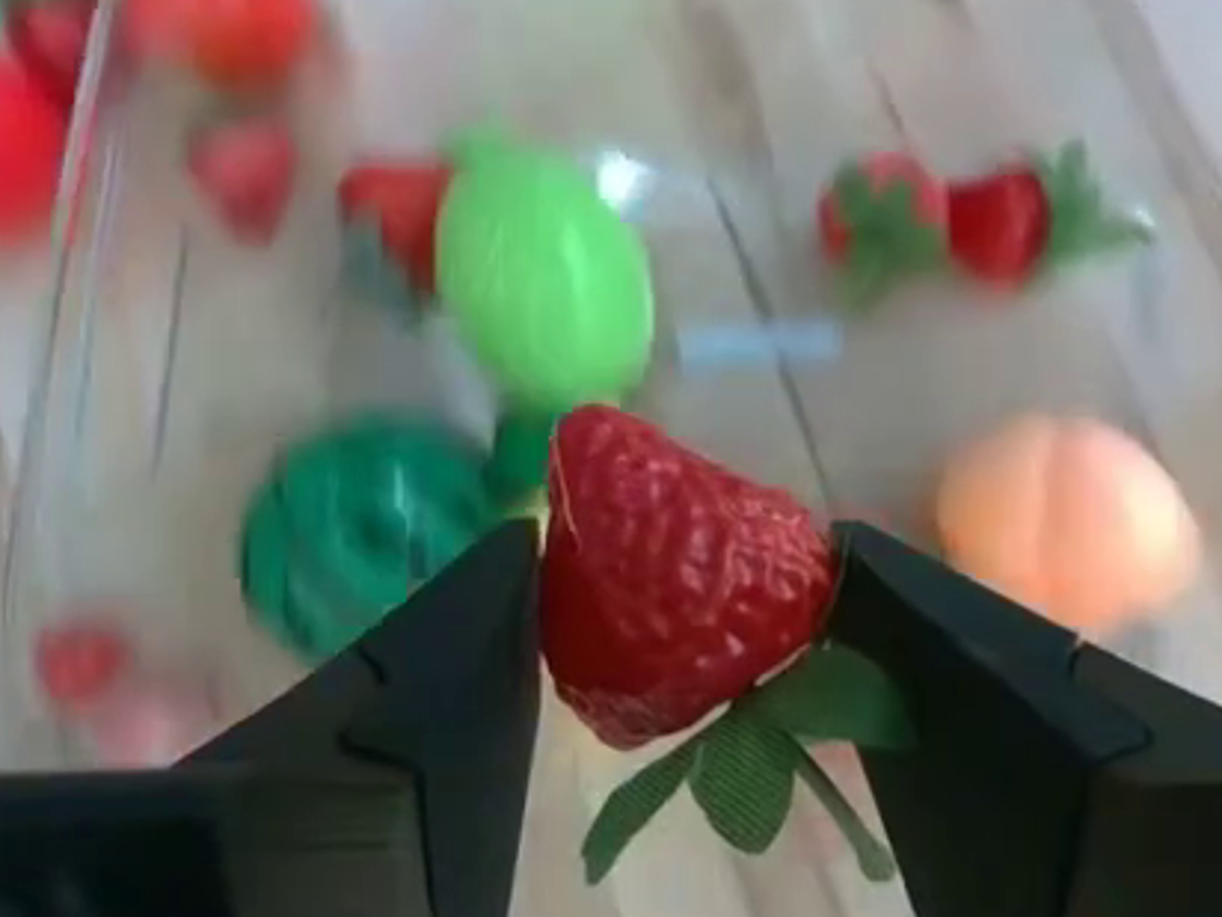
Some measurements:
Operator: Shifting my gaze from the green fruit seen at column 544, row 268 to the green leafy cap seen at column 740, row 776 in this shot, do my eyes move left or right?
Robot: right
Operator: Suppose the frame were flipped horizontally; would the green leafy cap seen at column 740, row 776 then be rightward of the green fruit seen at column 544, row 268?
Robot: no
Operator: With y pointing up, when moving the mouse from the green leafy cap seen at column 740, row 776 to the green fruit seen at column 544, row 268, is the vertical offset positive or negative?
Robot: positive
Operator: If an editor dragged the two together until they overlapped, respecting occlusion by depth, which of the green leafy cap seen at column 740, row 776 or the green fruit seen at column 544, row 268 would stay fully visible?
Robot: the green leafy cap
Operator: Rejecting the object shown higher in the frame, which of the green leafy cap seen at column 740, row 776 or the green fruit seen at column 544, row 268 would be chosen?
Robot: the green leafy cap
